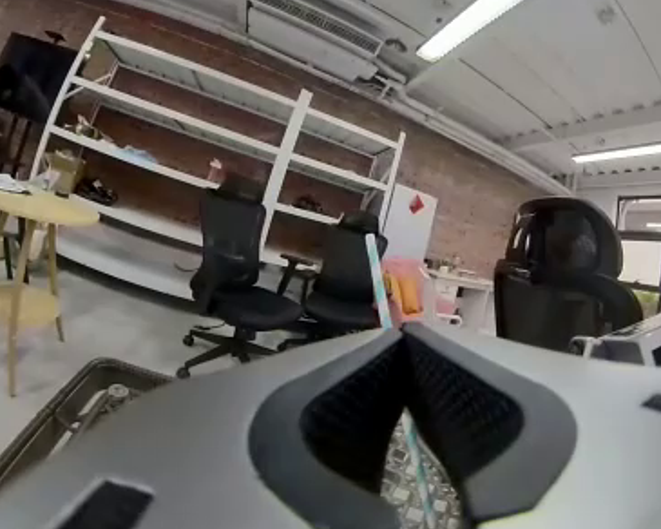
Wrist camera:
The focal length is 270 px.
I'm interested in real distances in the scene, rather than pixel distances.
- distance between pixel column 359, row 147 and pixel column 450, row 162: 4.0 ft.
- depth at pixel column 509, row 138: 9.3 ft.
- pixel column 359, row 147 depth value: 8.1 ft.
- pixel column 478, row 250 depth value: 10.3 ft.
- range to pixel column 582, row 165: 9.0 ft.
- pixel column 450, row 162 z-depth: 9.4 ft.
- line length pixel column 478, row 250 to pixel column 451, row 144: 4.6 ft.
